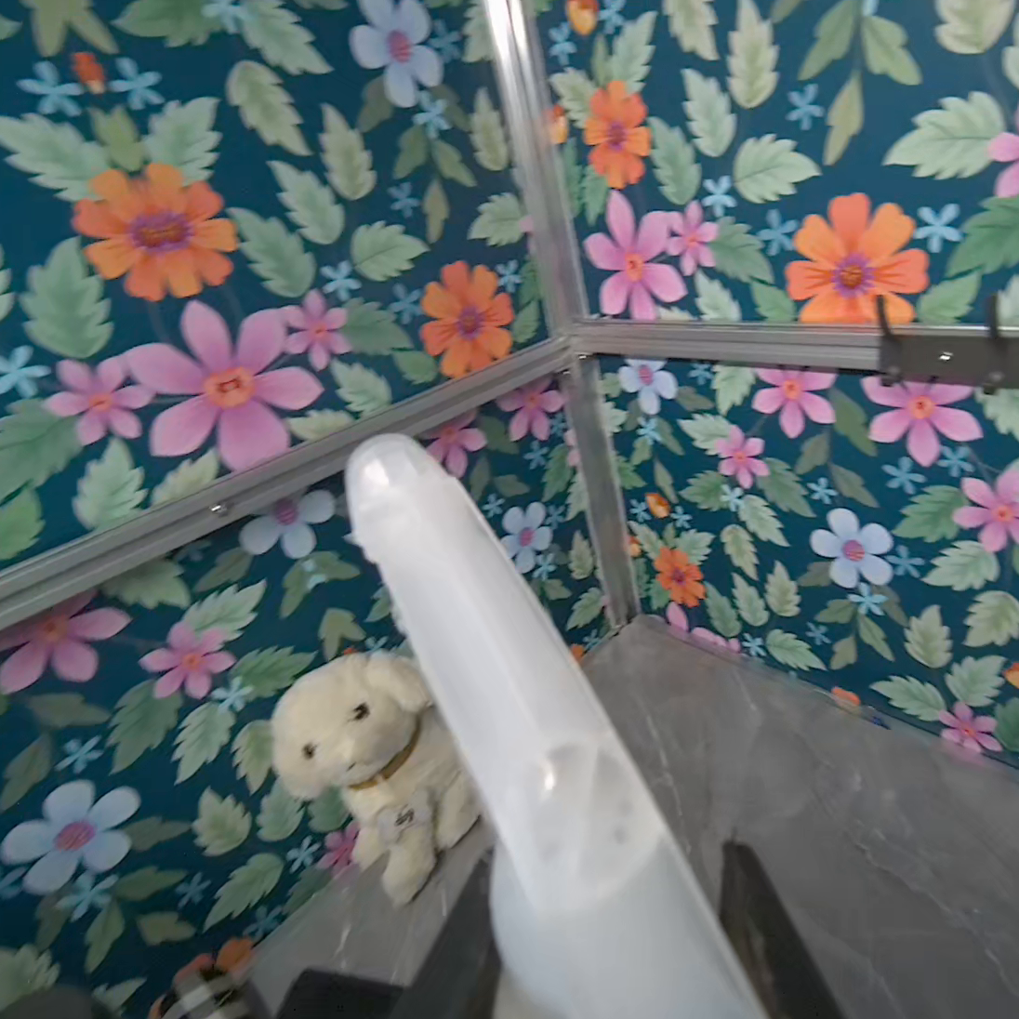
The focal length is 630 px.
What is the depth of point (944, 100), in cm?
44.2
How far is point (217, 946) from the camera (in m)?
0.636
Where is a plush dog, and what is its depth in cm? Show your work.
Position in the image: (359, 735)
Opposite edges: (302, 677), (457, 841)
Apparent size = sqrt((457 - 302)^2 + (841 - 677)^2) = 226 px
True size: about 22.3 cm
Depth = focal length * true size / apparent size = 630 * 22.3 / 226 = 62.2 cm
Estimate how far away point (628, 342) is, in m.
0.723
